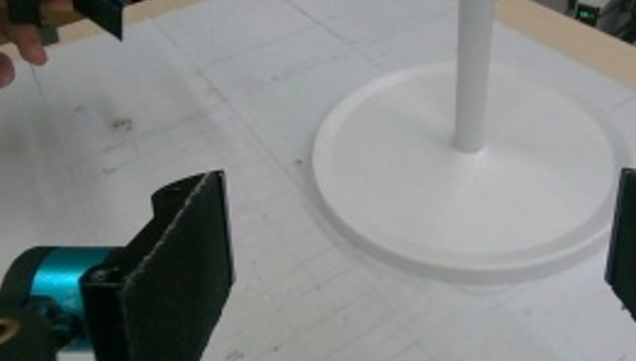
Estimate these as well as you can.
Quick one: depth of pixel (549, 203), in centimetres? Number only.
29.7
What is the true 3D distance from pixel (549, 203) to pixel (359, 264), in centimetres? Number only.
11.6
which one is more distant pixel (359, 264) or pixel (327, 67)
pixel (327, 67)
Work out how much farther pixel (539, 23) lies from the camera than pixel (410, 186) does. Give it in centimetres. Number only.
17.9
